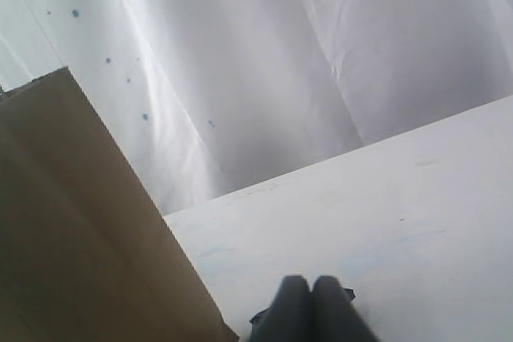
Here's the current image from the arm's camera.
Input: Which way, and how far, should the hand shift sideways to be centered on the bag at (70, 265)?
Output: 13.6cm to the left
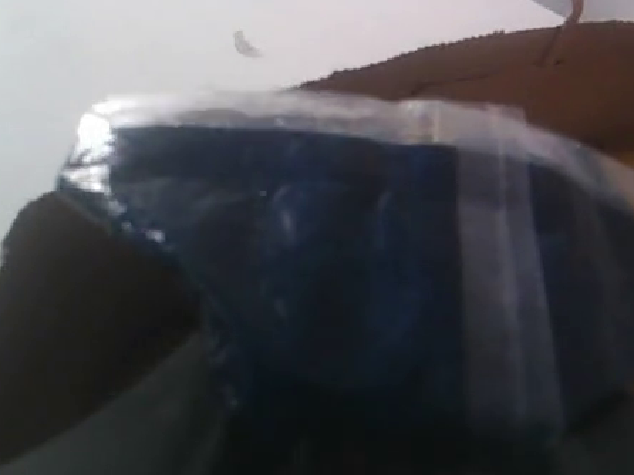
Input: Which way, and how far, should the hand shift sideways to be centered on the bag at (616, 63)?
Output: 7.6cm to the right
